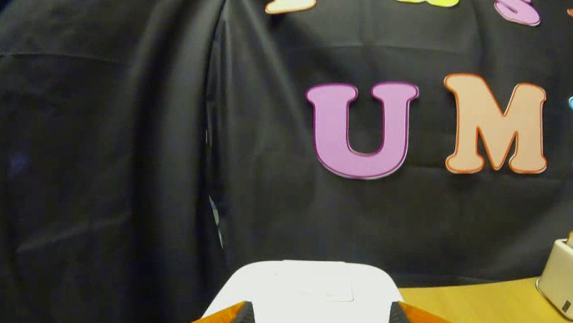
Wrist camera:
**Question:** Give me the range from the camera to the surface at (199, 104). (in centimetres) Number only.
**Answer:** 72.5

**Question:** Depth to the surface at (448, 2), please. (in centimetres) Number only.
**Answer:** 55.4

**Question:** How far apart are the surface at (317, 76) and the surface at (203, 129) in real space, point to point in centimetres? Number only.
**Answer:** 36.4

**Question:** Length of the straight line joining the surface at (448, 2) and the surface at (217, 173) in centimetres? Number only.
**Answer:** 91.9

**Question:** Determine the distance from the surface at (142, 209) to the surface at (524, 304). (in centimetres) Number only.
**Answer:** 94.8

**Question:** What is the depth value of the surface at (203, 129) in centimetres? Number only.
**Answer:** 74.3

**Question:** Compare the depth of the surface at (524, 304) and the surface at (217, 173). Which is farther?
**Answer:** surface at (217, 173)

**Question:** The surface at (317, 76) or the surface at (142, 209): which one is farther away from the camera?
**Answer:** surface at (317, 76)

